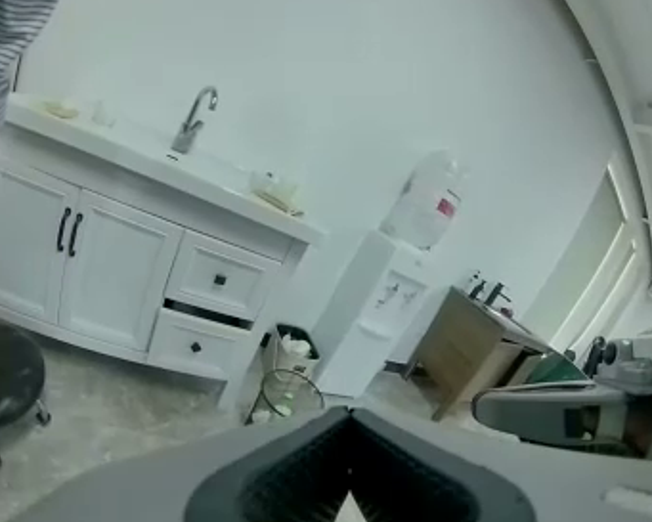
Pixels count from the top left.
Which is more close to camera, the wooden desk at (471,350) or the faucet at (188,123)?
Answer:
faucet
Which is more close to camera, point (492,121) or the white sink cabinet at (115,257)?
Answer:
white sink cabinet at (115,257)
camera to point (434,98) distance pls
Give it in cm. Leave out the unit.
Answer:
125.1
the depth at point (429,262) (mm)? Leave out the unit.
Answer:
1248
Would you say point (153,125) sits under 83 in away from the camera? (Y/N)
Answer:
Y.
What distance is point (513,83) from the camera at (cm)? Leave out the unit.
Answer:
133.1
